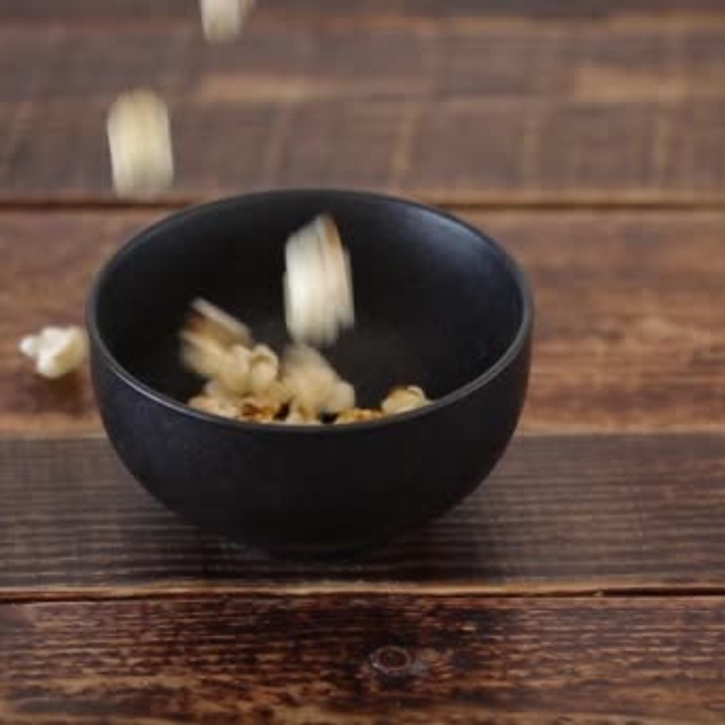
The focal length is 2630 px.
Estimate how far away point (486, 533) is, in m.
0.755
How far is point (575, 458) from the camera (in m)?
0.787
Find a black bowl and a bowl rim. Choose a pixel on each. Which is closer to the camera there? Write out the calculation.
Black bowl: pixel (393, 340), depth ~ 80.7 cm
Bowl rim: pixel (306, 429), depth ~ 68.2 cm
Comparison: 68.2 < 80.7
Closer to the camera: bowl rim
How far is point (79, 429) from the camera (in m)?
0.798
